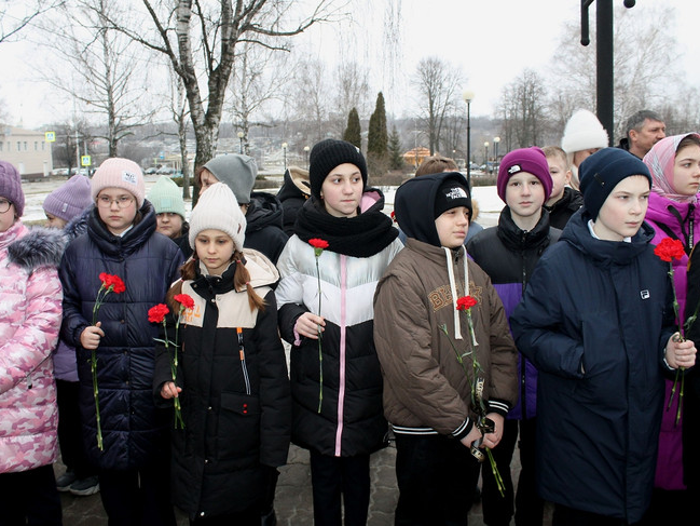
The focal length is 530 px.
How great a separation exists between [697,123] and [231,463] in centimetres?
8222

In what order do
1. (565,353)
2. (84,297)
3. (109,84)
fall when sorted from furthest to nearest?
(109,84) > (84,297) > (565,353)

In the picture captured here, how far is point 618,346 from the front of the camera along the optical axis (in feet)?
7.60

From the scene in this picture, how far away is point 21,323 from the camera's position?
9.04 ft

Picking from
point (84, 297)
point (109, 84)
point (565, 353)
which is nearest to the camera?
point (565, 353)

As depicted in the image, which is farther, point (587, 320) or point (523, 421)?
point (523, 421)

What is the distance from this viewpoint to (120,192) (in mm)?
2891

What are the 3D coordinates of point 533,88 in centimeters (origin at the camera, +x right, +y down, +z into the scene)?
(2090, -1994, 6112)

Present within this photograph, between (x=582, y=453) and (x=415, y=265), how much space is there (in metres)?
1.11

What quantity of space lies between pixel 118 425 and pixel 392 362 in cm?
145

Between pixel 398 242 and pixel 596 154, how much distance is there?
41.6 inches

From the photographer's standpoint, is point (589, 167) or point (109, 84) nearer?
point (589, 167)

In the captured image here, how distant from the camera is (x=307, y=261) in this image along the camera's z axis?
277cm

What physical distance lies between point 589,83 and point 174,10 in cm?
3265

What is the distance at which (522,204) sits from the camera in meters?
2.96

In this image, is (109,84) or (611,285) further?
(109,84)

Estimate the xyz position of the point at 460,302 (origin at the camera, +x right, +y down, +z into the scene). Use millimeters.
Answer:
(462, 168, 2249)

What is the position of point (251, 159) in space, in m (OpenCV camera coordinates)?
(-0.73, -0.77, 3.93)

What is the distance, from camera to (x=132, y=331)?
2.70 metres

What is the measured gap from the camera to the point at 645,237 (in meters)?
2.44

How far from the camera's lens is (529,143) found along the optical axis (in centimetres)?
6288

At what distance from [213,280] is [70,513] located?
1.98 meters

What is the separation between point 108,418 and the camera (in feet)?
8.78
